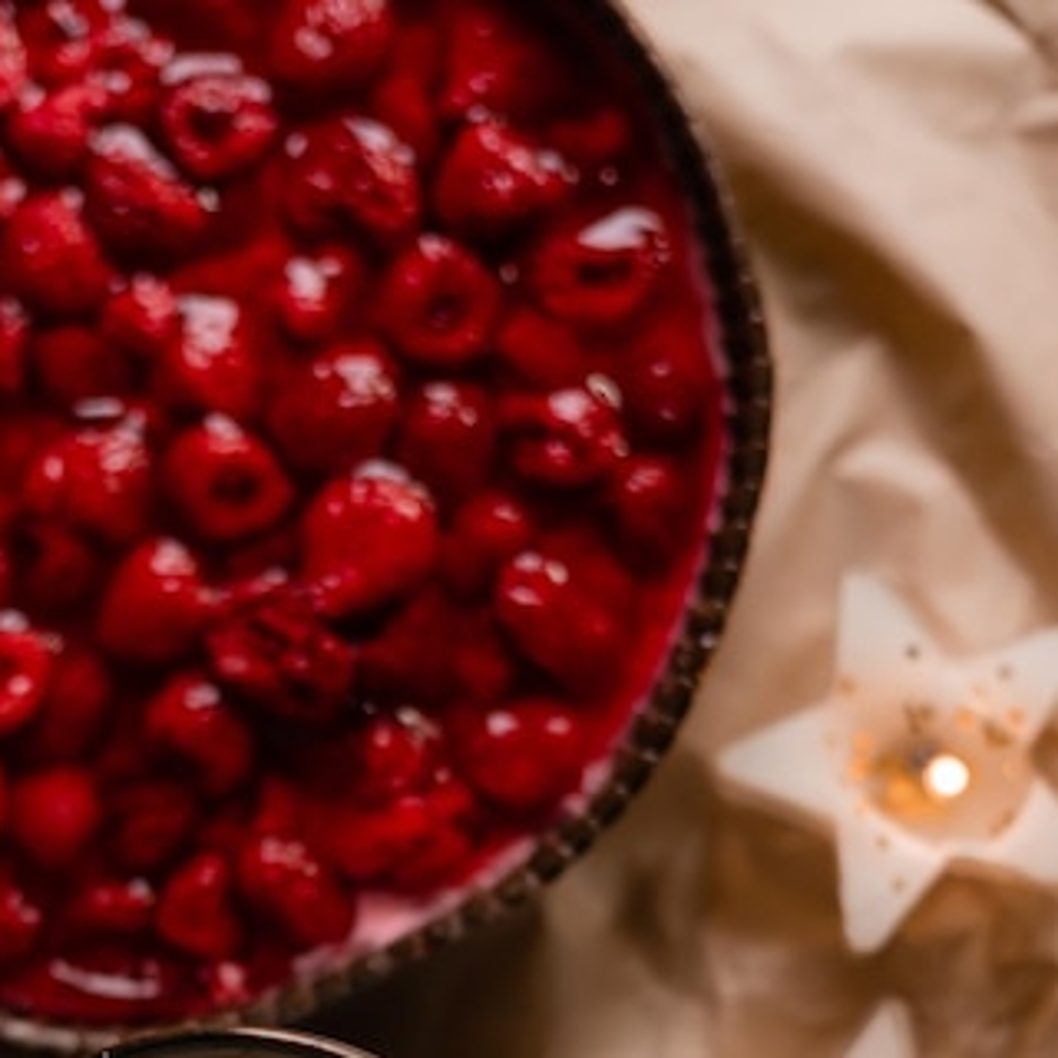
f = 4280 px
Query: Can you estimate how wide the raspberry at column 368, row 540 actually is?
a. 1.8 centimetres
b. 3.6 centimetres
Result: a
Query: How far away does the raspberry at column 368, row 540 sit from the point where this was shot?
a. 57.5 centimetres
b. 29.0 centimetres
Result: a
